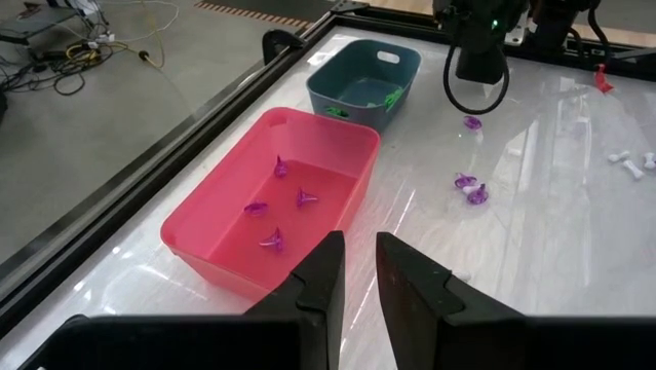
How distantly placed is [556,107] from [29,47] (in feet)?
10.826

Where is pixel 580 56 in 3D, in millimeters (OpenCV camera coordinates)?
(386, -197, 502)

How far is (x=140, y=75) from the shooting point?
87.30 inches

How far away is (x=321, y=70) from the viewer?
42.1cm

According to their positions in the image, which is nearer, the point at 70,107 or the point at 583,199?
the point at 583,199

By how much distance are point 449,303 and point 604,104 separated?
0.537 metres

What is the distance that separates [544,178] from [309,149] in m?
0.261

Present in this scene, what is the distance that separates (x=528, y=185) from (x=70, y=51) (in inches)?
120.27

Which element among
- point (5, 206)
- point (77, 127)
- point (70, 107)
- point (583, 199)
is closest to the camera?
point (583, 199)

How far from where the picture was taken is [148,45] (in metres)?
2.493

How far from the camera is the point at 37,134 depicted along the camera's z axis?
72.40 inches

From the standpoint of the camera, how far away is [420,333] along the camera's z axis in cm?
6.8

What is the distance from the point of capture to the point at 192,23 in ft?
8.949

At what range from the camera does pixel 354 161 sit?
0.357m

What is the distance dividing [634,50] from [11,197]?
2.198 metres

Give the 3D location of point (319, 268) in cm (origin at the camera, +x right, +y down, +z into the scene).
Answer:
(-0.2, 1.9, 7.7)

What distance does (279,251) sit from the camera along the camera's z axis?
31.1 centimetres

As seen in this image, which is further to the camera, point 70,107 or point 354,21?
point 70,107

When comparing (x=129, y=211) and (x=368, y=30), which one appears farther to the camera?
(x=368, y=30)

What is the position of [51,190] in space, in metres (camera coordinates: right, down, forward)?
(-1.296, 0.027, 1.553)

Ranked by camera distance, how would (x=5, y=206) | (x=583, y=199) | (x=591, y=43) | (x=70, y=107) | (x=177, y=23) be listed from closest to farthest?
1. (x=583, y=199)
2. (x=591, y=43)
3. (x=5, y=206)
4. (x=70, y=107)
5. (x=177, y=23)

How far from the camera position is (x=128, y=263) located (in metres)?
0.311

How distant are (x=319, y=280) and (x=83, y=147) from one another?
2130 mm
